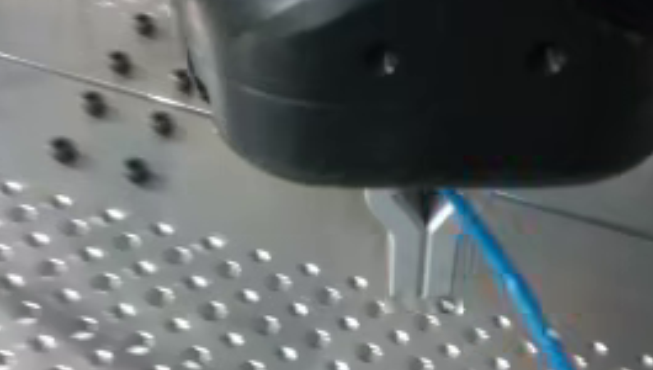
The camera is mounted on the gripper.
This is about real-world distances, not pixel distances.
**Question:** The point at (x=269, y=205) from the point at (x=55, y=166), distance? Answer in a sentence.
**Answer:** A string stretched from the point at (x=269, y=205) to the point at (x=55, y=166) would measure 8.8 cm.

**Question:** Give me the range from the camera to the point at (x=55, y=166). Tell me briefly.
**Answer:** The camera depth at the point at (x=55, y=166) is 31.2 cm.

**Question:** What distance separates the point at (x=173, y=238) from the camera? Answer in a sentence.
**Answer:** In this image, the depth of the point at (x=173, y=238) is roughly 29.7 cm.

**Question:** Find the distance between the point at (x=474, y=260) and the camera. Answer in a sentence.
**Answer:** The range from the camera to the point at (x=474, y=260) is 31.4 cm.

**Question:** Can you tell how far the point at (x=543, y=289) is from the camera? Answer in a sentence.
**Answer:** The camera sees the point at (x=543, y=289) at a depth of 30.9 cm.

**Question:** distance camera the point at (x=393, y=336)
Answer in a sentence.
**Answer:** Measured from the camera, the point at (x=393, y=336) is 28.6 cm away.

